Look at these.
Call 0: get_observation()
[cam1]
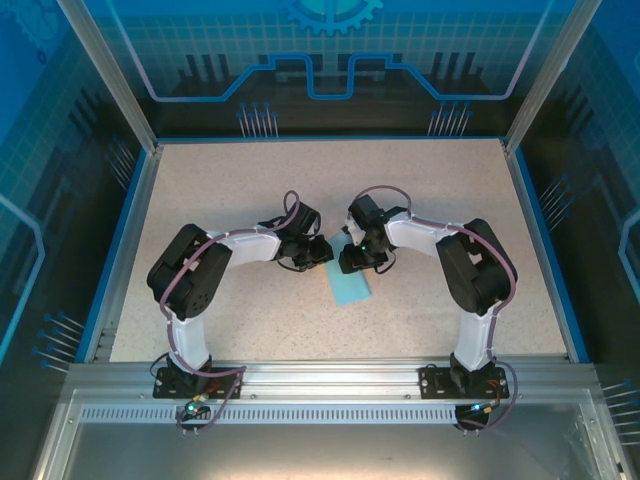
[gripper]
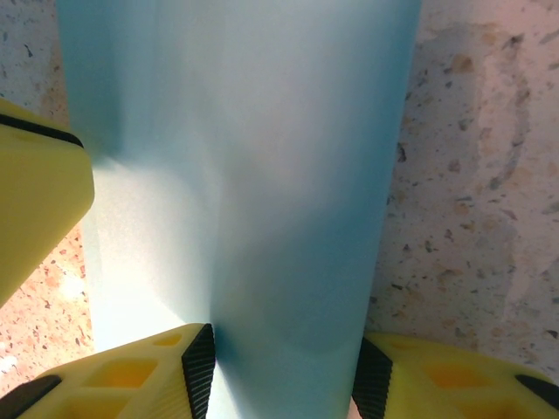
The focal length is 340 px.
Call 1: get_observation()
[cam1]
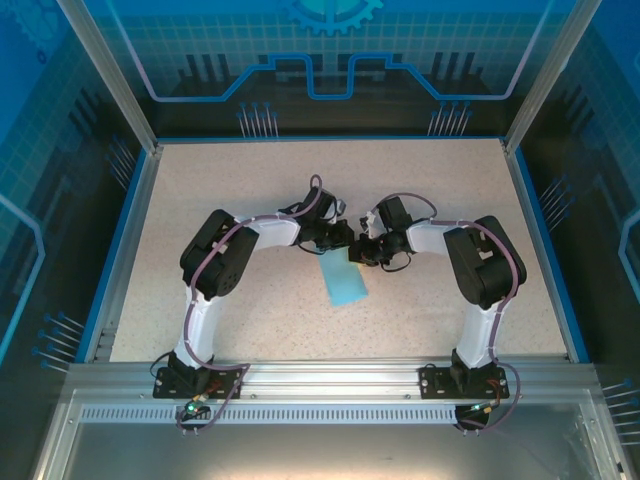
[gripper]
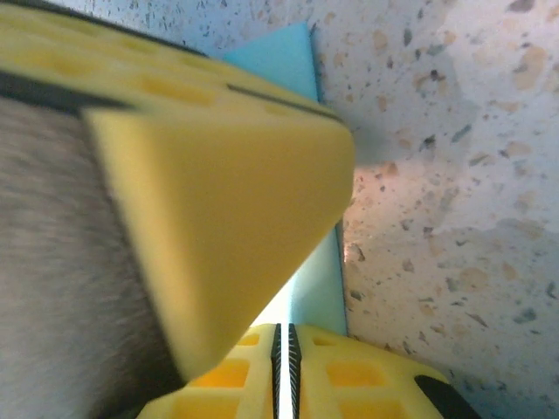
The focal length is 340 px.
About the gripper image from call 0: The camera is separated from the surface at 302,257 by 8 centimetres.
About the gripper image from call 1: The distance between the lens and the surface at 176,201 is 3 centimetres.
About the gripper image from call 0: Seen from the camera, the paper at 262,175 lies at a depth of 8 centimetres.
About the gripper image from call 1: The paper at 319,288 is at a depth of 8 centimetres.
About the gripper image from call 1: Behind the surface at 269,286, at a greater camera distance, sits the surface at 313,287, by 3 centimetres.
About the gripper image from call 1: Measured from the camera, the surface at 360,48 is 6 centimetres away.
